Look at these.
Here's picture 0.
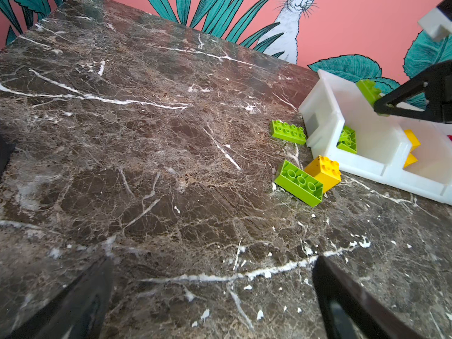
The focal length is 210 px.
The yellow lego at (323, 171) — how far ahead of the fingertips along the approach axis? ~18.3 cm.
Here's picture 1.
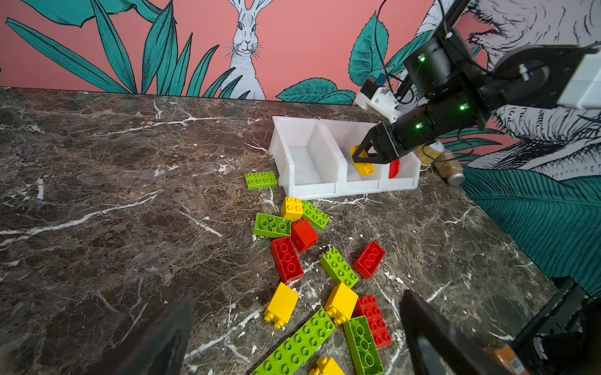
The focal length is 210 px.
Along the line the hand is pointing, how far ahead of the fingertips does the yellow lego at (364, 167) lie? ~35.1 cm.
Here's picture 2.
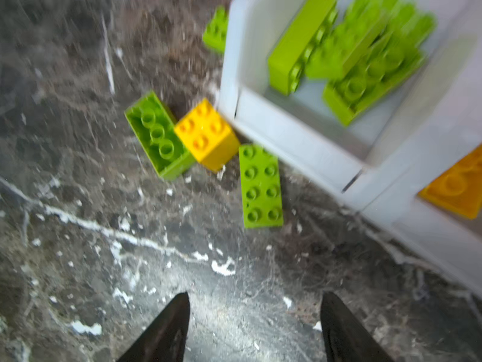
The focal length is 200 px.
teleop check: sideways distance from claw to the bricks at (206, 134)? 3.1 cm to the left.
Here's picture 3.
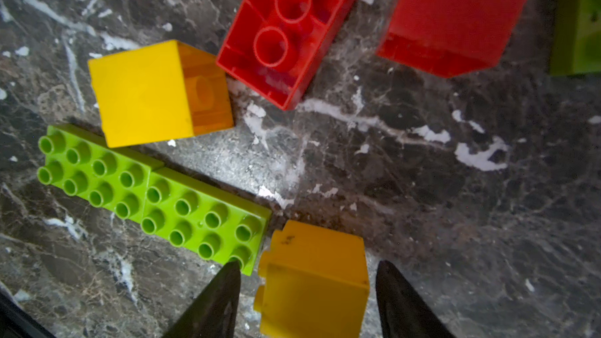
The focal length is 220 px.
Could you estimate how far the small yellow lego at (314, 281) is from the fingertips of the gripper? ~1.7 cm.
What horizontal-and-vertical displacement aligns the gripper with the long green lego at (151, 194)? 7.6 cm to the left, 1.7 cm up.
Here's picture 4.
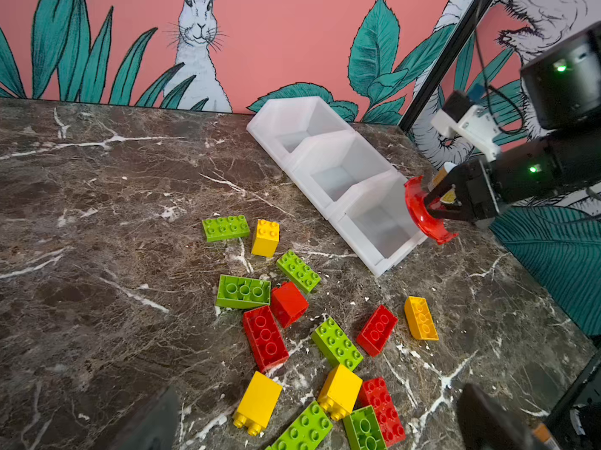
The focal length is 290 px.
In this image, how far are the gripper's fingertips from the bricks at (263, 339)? ~25.0 cm.
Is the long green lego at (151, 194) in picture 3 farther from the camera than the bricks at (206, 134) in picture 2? No.
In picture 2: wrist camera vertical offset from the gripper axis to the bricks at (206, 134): 5.4 cm up.
